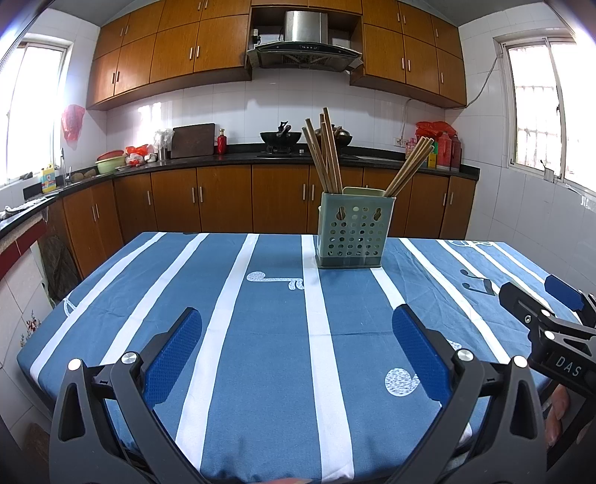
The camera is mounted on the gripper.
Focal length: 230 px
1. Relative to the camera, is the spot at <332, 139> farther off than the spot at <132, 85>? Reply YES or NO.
NO
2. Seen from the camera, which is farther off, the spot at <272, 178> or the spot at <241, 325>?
the spot at <272, 178>
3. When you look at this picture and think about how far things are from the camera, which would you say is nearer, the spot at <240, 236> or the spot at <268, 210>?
the spot at <240, 236>
